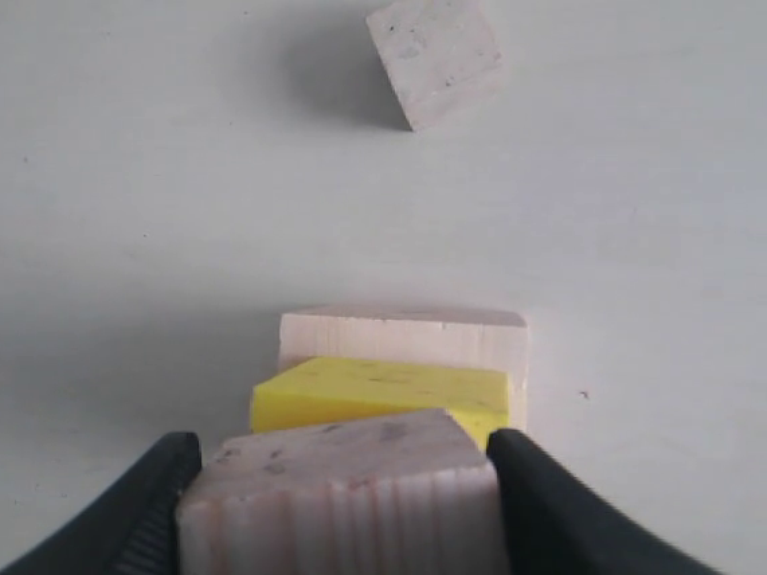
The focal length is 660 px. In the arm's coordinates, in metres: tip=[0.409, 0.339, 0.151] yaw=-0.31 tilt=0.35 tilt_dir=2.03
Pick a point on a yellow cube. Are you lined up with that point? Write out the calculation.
Yellow cube: at (327, 390)
Spot straight below the gripper: (343, 481)
Gap right in the image ≈ -0.013 m
Gap up in the image ≈ 0.005 m
Image right, in the arm's axes = (cos(yaw), sin(yaw)) = (cos(-0.31), sin(-0.31)) = (0.952, -0.305)
Image up, in the arm's axes = (-sin(yaw), cos(yaw)) = (0.305, 0.952)
Move = gap right × image right + gap up × image up = -0.013 × (0.952, -0.305) + 0.005 × (0.305, 0.952) = (-0.011, 0.009) m
Target = tip + move = (0.409, 0.339) + (-0.011, 0.009) = (0.398, 0.348) m
Length of the move = √((-0.011)² + 0.009²) = 0.014 m
Lined up (within 0.02 m)? 0.014 < 0.02, so yes
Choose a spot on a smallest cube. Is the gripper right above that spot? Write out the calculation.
Smallest cube: at (437, 46)
Spot straight below the gripper: (343, 481)
Gap right in the image ≈ 0.001 m
Gap up in the image ≈ 0.112 m
Image right, in the arm's axes = (cos(yaw), sin(yaw)) = (cos(-0.31), sin(-0.31)) = (0.952, -0.305)
Image up, in the arm's axes = (-sin(yaw), cos(yaw)) = (0.305, 0.952)
Move = gap right × image right + gap up × image up = 0.001 × (0.952, -0.305) + 0.112 × (0.305, 0.952) = (0.035, 0.106) m
Target = tip + move = (0.409, 0.339) + (0.035, 0.106) = (0.444, 0.445) m
Length of the move = √(0.035² + 0.106²) = 0.112 m
Lined up (within 0.02 m)? 0.112 ≥ 0.02, so no
